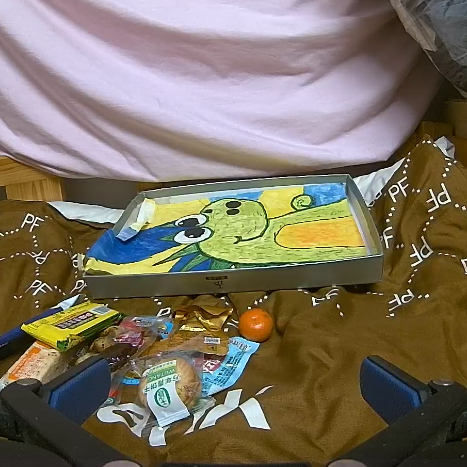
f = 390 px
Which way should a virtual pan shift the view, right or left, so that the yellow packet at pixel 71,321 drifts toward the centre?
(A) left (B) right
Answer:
(A) left
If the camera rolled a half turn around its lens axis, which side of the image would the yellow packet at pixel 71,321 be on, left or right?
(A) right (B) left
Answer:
(A) right
